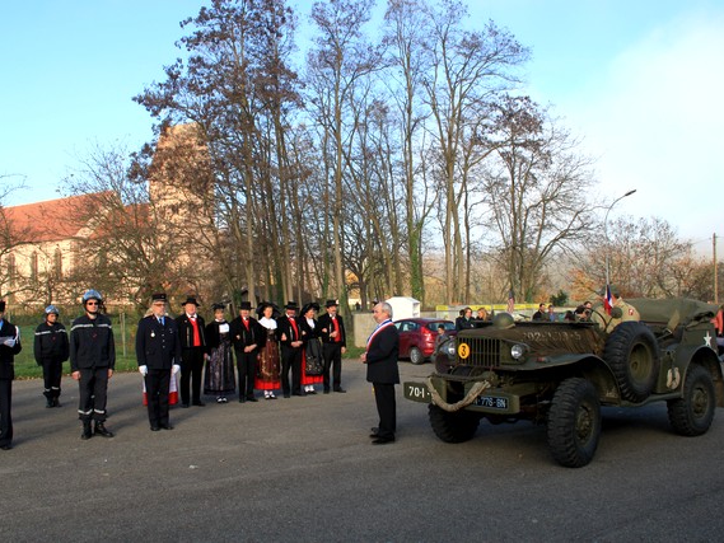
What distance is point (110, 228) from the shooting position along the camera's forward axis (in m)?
27.2

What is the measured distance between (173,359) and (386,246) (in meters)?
34.7

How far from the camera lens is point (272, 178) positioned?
30.8 metres

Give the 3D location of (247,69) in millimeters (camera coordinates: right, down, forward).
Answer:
(-4962, -8766, 28948)

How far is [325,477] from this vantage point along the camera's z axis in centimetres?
678

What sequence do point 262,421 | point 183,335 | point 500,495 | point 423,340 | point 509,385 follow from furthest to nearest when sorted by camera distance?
point 423,340 → point 183,335 → point 262,421 → point 509,385 → point 500,495

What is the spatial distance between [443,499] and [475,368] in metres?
2.13

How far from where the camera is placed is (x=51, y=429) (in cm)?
998

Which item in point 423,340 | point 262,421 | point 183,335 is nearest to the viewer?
point 262,421

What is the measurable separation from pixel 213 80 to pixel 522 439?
23876 mm

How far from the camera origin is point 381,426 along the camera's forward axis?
8508 mm

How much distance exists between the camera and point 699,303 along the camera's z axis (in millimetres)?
9825

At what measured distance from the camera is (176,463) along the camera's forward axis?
7522mm

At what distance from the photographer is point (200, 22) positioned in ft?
95.8

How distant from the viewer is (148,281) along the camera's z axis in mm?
26710

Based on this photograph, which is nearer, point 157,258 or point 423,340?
point 423,340

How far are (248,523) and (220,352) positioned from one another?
7.68 metres

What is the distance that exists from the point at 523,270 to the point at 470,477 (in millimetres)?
40864

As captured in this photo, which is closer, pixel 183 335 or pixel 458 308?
pixel 183 335

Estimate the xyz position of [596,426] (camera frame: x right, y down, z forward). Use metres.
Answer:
(2.58, 1.71, 7.36)

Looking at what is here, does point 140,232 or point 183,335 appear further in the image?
point 140,232

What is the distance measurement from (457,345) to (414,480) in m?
1.98

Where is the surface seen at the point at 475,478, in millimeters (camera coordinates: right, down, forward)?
(1136, 2081, 6708)
